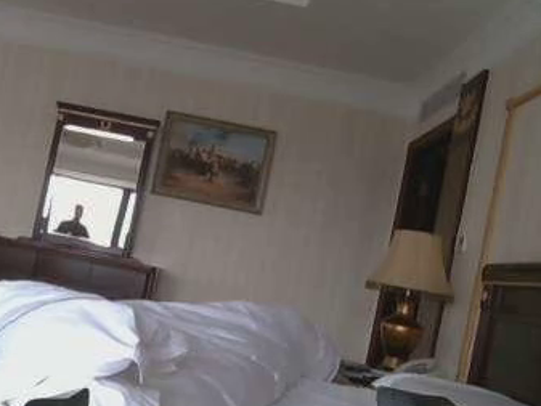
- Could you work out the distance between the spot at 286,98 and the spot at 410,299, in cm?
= 194.1
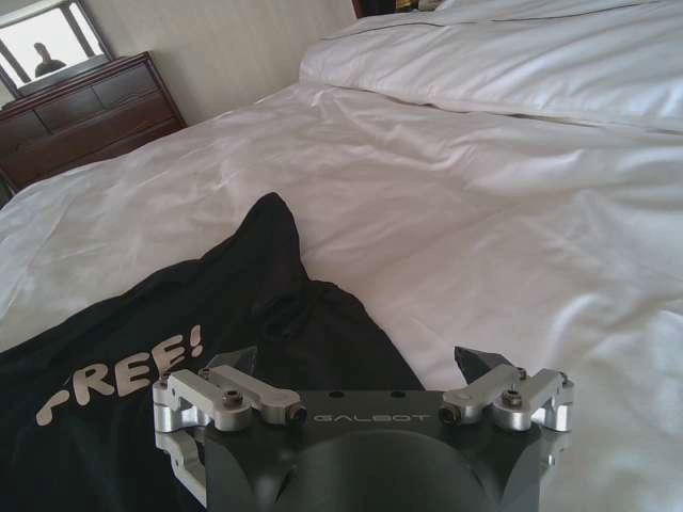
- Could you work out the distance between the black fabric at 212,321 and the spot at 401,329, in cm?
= 22.4
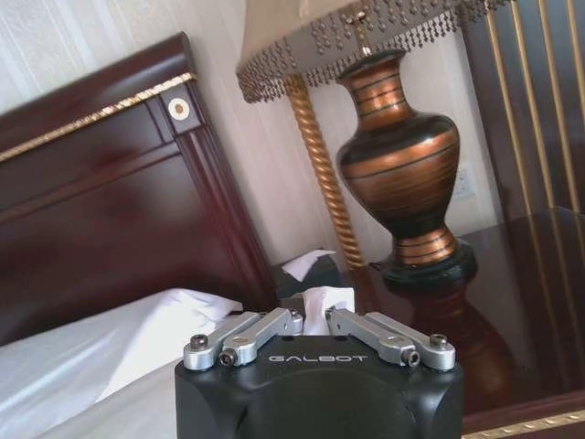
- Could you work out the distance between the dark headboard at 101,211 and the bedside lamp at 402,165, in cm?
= 68.5
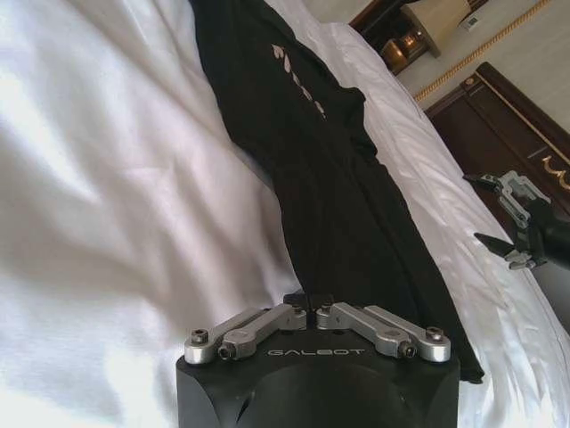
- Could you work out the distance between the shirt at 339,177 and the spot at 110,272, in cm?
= 27.5
